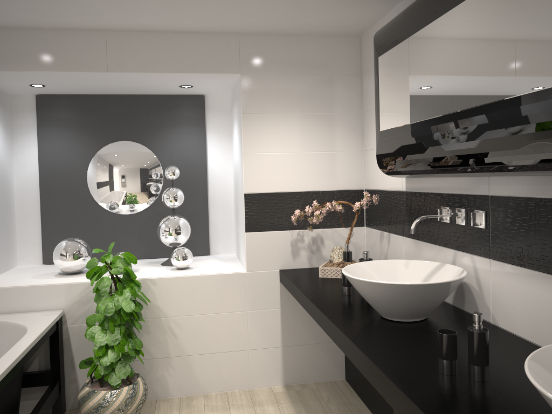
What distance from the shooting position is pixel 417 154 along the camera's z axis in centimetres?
222

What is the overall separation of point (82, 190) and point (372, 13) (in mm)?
2657

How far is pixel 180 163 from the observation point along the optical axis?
13.5ft

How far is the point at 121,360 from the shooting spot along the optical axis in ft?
9.64

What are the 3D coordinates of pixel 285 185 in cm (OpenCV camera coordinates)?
(7, -4, 343)

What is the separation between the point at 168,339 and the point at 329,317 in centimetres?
153

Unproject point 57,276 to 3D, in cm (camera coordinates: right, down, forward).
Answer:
(-156, 61, 341)

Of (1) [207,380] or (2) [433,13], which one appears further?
(1) [207,380]

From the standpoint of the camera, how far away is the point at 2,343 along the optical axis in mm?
2931

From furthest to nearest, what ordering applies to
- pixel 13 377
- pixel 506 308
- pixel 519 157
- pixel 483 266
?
pixel 13 377 > pixel 483 266 > pixel 506 308 > pixel 519 157

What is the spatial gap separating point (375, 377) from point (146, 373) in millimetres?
2134

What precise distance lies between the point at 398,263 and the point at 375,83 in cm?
97

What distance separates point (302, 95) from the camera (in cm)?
344

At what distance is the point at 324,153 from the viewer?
11.4ft

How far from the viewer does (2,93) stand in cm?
371

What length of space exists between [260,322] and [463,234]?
5.54 ft

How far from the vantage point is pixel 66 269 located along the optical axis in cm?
341

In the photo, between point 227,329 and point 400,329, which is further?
point 227,329

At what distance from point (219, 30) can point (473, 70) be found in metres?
2.04

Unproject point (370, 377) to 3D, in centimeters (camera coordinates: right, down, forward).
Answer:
(34, 67, 171)

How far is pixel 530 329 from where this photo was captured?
1.84 metres

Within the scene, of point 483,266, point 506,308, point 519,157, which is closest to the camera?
point 519,157

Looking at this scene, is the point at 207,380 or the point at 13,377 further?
the point at 207,380
